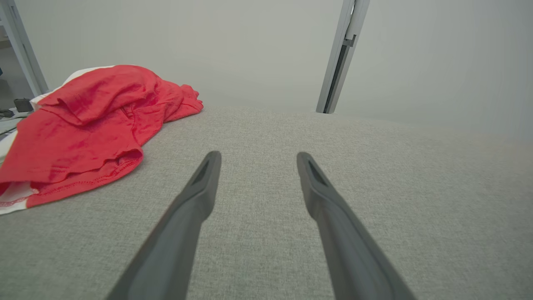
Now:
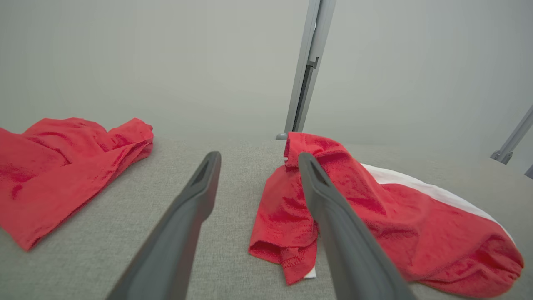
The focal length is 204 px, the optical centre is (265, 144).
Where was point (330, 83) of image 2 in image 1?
[366, 62]
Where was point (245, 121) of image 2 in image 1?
[278, 98]
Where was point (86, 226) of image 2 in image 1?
[151, 156]
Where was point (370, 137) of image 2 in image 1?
[406, 121]
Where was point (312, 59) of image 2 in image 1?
[349, 37]
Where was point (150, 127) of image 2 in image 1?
[197, 93]
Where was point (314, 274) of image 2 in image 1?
hidden
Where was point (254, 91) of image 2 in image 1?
[289, 69]
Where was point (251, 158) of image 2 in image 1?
[284, 122]
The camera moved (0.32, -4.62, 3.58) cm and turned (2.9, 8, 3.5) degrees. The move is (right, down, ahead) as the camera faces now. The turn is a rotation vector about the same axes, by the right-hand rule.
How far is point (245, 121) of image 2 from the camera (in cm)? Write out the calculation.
Same point in image 1: (278, 98)
Lens distortion: small
Corrected for the turn = (278, 98) rotated by (-2.9, -8, -3.5) degrees = (247, 109)
Shift in y = 109 - 121 = -12 px
Pixels from centre = 109 - 144 = -35 px
Depth = (focal length × move down - pixels from centre × move ahead) / shift = (204 × (-4.62) - (-35) × 3.58) / (-12) = (-942.48 - (-125.3)) / (-12) = -817.18 / (-12) = 68.1 cm
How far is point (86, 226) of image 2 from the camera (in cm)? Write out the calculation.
Same point in image 1: (151, 156)
Lens distortion: too large to triangulate
Depth by eye ≈ 20.0 cm
